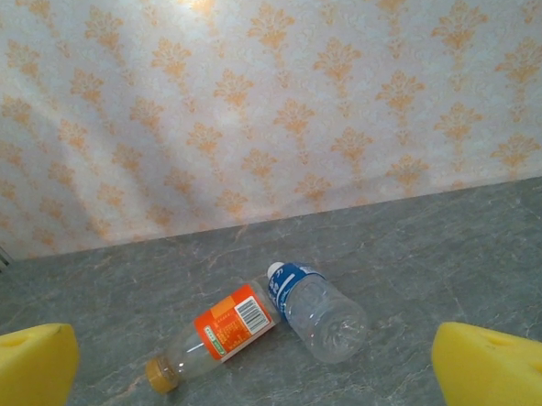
Prompt: If a detector's box for the orange label at (237, 318) landed squarely on the bottle at (329, 322), is the box displaced to the right or left of where it belongs?
Response: Right.

Prompt: Keeping the orange label at (237, 318) visible while masking the bottle at (329, 322), from which side of the image should a card slide in: left or right?
Response: Right.

